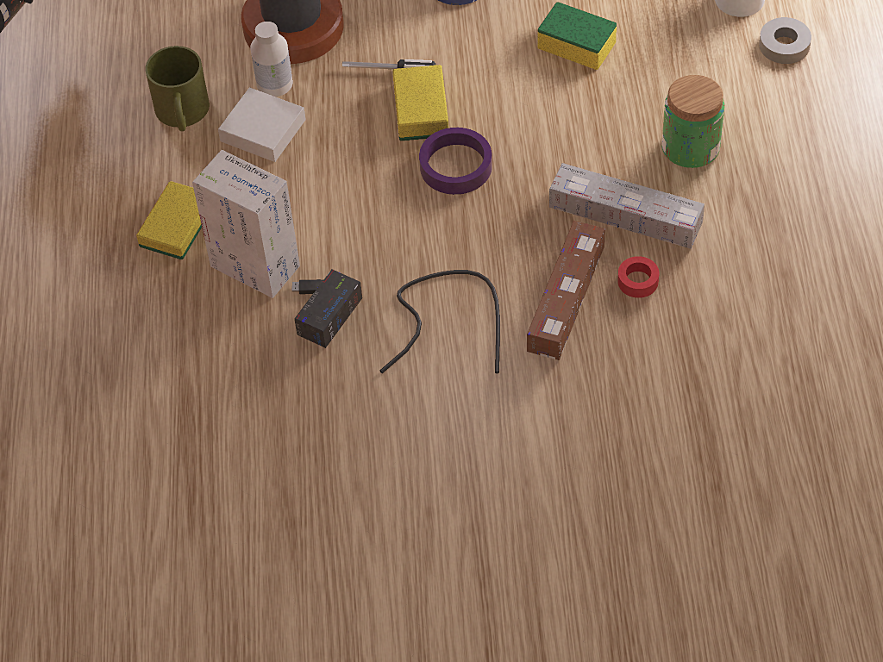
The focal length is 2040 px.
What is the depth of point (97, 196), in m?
2.691
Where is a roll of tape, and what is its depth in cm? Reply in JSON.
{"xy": [638, 266], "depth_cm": 257.5}
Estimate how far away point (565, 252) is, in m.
2.558
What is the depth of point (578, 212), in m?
2.633
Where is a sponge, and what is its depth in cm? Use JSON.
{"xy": [172, 222], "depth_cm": 262.8}
